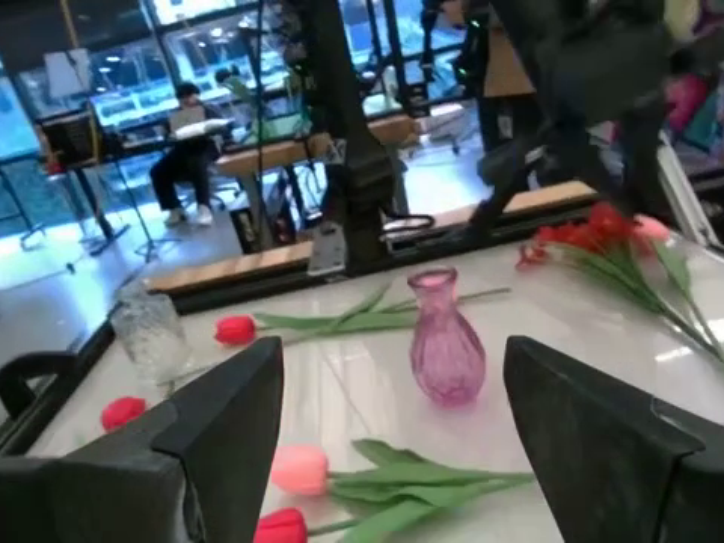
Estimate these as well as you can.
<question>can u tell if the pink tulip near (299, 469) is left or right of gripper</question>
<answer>That's left.</answer>
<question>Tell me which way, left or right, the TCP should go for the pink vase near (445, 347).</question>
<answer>Right, judging by the image.</answer>
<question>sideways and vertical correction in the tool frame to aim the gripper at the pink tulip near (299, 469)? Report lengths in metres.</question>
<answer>Go 0.045 metres to the left and 0.183 metres down.</answer>
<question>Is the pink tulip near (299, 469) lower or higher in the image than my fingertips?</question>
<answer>The pink tulip near (299, 469) is lower in the image.</answer>
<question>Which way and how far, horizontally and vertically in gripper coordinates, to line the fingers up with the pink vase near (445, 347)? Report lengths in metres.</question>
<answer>To center the pink vase near (445, 347) on the tool axis, the gripper moves 0.063 metres to the right and 0.123 metres down.</answer>
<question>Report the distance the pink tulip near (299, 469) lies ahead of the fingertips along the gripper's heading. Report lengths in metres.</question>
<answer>0.172 metres ahead.</answer>
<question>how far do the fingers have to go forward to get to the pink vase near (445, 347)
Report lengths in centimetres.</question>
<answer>Something like 23.6 centimetres.</answer>
